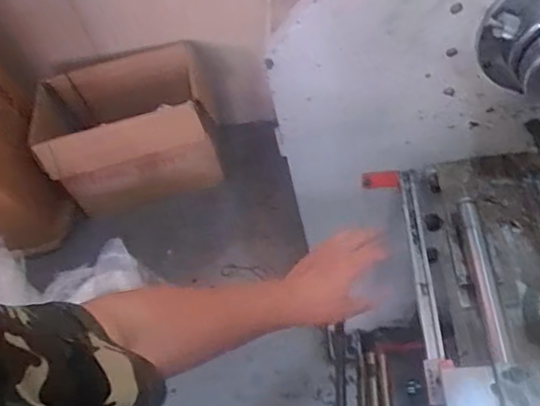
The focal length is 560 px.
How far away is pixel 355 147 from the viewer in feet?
3.085

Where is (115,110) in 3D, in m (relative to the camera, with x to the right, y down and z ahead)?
(-0.510, -0.304, 1.863)

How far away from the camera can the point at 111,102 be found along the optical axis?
1.882 meters

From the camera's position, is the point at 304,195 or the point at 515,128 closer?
the point at 515,128

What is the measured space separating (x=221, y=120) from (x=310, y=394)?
3.853ft

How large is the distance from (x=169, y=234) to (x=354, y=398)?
1.241 meters

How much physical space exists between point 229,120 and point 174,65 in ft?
1.436

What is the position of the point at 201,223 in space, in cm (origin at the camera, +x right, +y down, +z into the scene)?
(-22.8, 6.7, 187.1)

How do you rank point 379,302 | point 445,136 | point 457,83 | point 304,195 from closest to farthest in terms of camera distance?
point 457,83
point 445,136
point 304,195
point 379,302

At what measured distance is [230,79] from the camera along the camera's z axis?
2.119 m

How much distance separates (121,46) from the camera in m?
2.402

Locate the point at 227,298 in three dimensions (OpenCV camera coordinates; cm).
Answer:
(-4.4, 9.9, 58.3)

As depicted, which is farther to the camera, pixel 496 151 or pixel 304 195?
pixel 304 195

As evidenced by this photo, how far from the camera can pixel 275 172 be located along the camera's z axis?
1.991m

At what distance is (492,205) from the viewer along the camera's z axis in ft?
2.928

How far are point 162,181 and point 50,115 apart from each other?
15.70 inches

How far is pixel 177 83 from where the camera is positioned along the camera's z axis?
72.84 inches

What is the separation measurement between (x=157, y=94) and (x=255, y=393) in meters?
0.997

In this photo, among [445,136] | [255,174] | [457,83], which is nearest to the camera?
[457,83]

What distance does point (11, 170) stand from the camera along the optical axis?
1.721 m

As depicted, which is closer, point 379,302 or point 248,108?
point 379,302

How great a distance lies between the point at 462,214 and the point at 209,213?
1.174 meters

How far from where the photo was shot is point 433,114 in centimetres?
87.5
